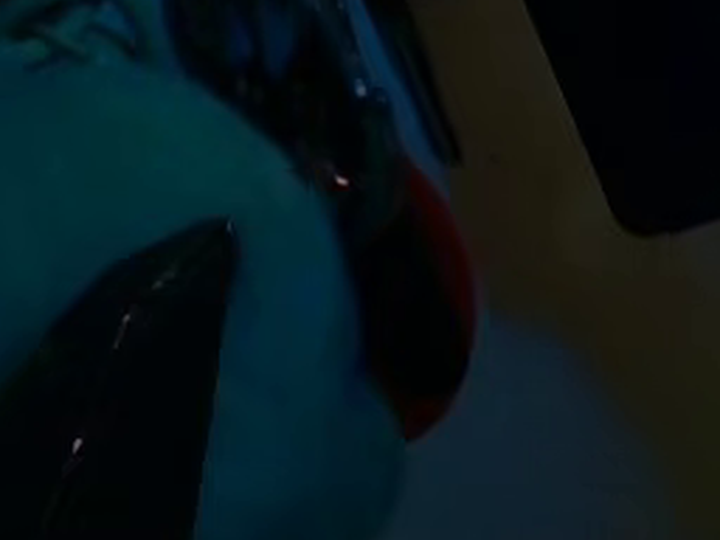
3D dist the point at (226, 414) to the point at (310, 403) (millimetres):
12
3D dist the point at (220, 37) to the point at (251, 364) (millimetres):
50
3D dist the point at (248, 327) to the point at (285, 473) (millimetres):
16
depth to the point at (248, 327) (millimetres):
113
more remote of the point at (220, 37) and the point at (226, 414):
point at (220, 37)
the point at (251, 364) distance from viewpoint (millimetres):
113
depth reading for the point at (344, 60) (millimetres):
142
